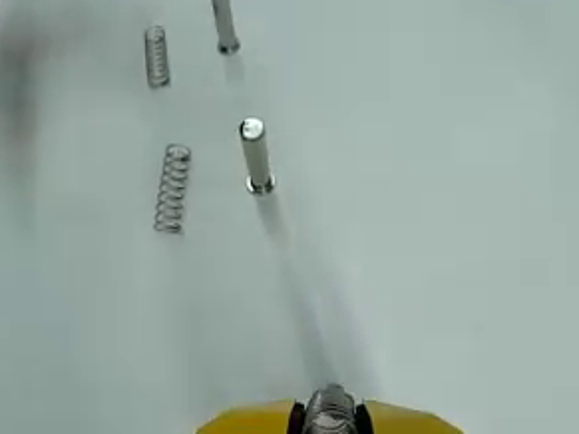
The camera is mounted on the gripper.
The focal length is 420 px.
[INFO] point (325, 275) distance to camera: 8.8 in
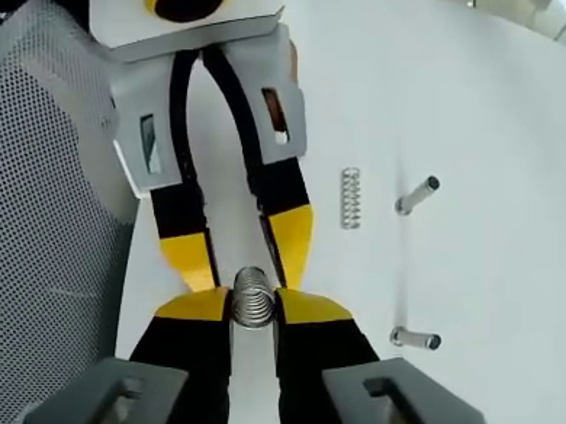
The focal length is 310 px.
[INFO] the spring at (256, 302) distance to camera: 4.7 in
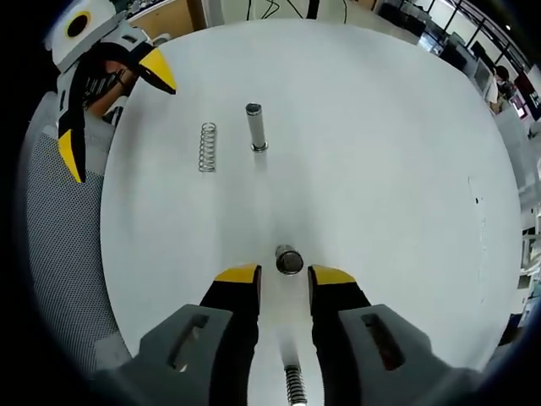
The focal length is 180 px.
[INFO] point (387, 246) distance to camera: 6.0 in
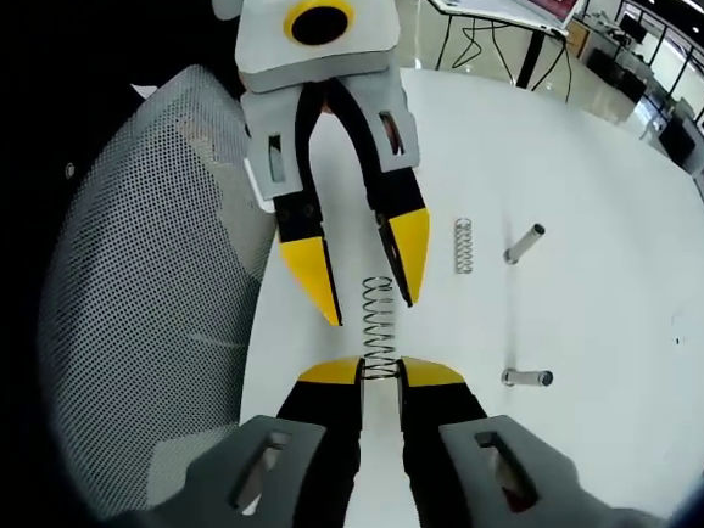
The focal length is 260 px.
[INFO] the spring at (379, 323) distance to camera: 8.2 in
